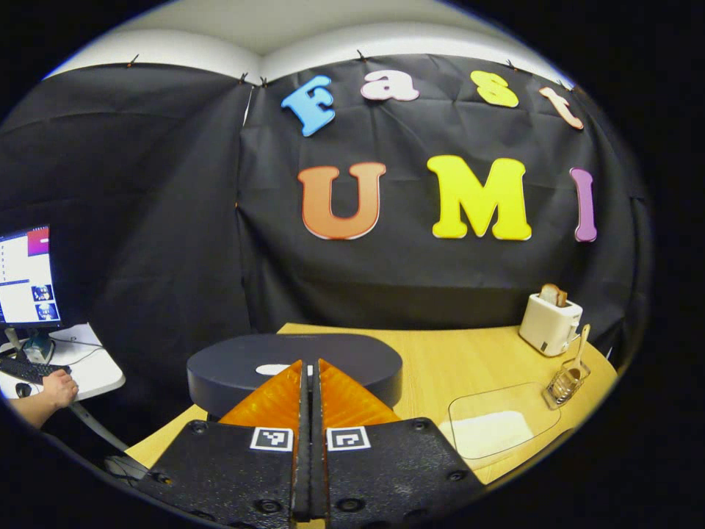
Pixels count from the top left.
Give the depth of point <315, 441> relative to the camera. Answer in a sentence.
The camera is 6.1 cm from point <315, 441>.

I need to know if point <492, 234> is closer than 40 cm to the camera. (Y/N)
N

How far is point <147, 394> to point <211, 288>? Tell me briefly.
Best guess: 61.9 cm.

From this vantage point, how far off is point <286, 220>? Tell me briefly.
Roughly 77.7 cm from the viewpoint.

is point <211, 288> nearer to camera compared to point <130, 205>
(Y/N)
N

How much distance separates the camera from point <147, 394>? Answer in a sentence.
I'd estimate 51.5 cm.

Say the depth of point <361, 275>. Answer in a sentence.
It's 73.8 cm away.

